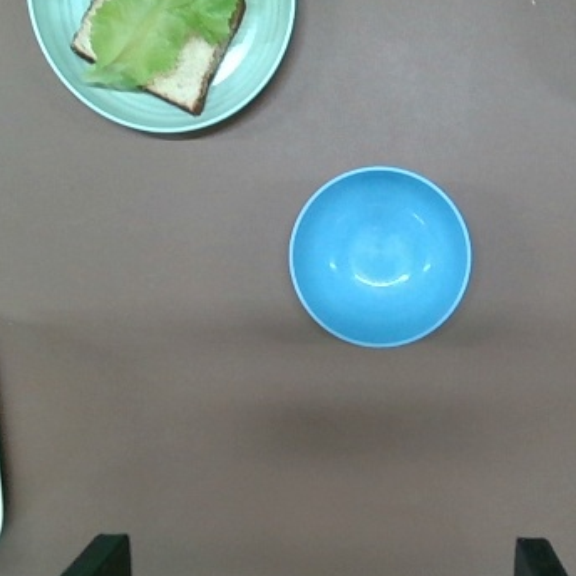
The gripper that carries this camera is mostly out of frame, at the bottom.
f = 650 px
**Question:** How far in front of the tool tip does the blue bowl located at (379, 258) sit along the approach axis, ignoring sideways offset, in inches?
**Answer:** 14.8 in

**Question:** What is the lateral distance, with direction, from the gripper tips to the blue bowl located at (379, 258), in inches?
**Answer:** 0.8 in right

